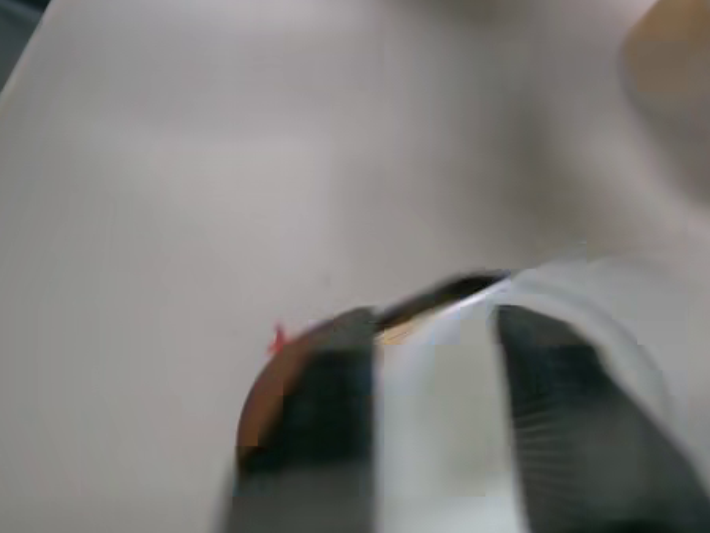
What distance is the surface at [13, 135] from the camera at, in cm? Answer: 23.8 centimetres, roughly.
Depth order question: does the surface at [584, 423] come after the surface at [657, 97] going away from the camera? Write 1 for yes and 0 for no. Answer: 0
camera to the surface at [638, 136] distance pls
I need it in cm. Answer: Roughly 32.1 centimetres.
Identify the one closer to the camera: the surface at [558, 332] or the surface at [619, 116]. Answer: Closer: the surface at [558, 332]
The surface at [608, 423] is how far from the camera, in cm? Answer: Somewhere near 6.4 centimetres.
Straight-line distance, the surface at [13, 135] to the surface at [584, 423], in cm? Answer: About 24.0 centimetres.
